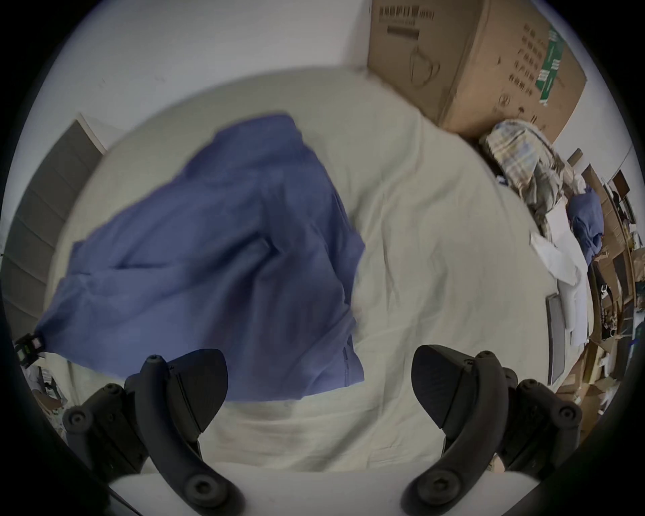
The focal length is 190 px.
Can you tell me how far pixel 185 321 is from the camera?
18.3 cm

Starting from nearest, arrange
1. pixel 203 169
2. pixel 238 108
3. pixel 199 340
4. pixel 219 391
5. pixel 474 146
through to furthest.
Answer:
pixel 219 391
pixel 199 340
pixel 203 169
pixel 474 146
pixel 238 108

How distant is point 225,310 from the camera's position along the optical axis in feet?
0.629

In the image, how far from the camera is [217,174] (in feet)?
0.724

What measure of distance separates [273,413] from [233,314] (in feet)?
0.365

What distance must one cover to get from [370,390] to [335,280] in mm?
108

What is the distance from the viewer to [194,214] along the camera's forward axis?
7.97 inches

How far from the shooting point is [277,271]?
207 millimetres

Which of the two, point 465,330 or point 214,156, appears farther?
point 214,156

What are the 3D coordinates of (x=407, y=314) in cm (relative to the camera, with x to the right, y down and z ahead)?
(8.1, 5.4, 16.6)

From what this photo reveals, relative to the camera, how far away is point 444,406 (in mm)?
63

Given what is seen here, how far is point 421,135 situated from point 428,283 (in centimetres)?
29.2

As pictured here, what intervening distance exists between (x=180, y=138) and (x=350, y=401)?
22.51 inches

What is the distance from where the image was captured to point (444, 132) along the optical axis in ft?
0.985

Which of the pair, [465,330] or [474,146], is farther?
[474,146]

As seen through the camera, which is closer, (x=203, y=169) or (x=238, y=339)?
(x=238, y=339)

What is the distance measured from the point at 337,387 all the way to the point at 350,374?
18 millimetres

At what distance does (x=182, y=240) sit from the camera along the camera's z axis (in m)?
0.203

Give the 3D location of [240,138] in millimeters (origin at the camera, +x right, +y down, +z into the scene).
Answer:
(-131, -193, 249)

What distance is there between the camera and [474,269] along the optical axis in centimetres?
18.2

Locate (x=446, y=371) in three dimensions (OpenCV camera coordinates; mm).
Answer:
(63, 58, 73)

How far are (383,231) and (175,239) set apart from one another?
25.2cm

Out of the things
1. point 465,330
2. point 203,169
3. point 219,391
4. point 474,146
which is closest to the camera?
point 219,391
